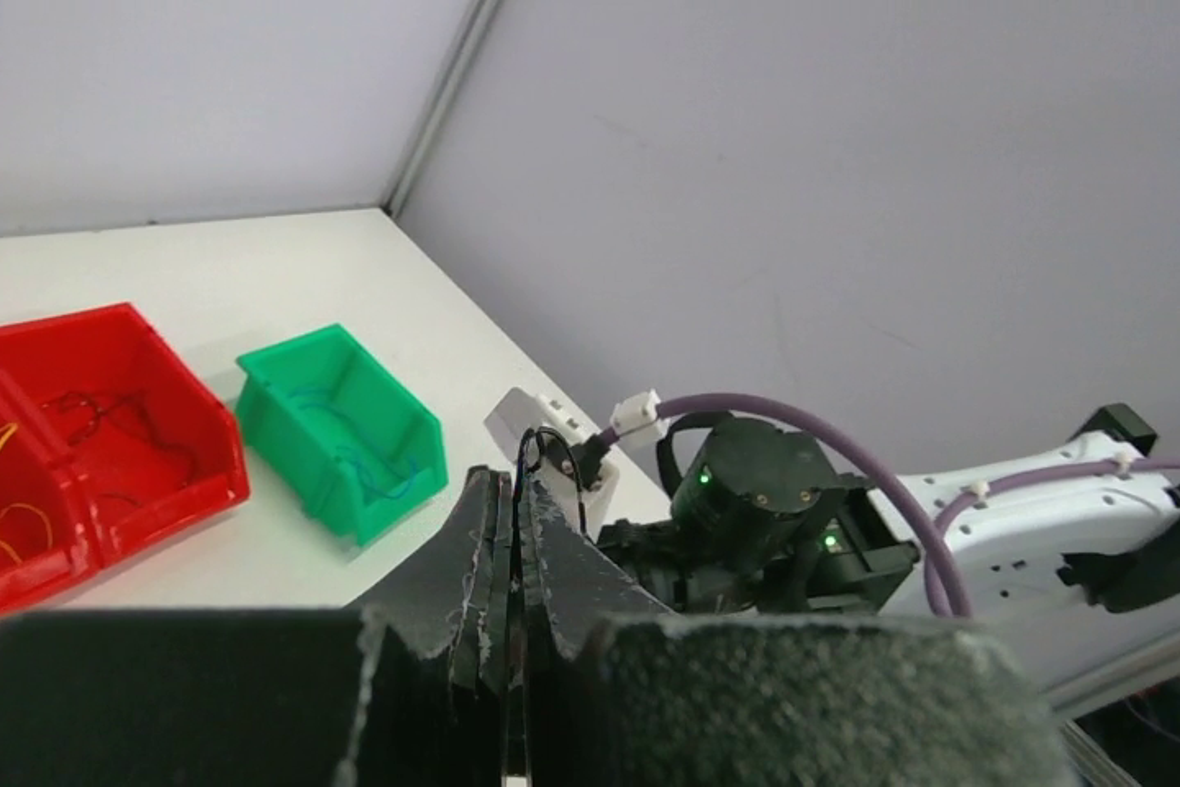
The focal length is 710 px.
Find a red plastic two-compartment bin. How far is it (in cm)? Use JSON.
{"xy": [122, 458], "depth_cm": 55.3}
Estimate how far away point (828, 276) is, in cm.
75.9
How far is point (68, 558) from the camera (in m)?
0.445
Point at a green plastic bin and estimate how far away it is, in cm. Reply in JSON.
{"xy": [348, 427], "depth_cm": 69.2}
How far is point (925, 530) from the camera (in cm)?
36.2
